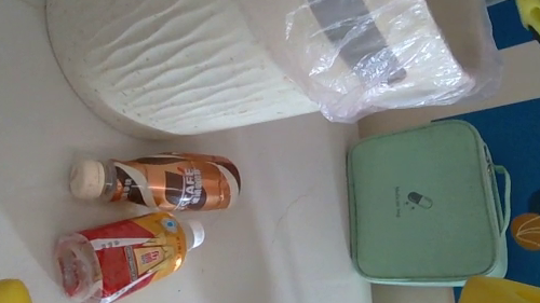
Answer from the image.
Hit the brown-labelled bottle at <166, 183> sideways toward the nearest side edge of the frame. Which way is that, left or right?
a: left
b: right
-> a
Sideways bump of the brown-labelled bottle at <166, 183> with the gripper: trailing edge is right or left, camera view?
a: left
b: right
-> b
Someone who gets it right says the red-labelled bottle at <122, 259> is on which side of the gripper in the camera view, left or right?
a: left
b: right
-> a
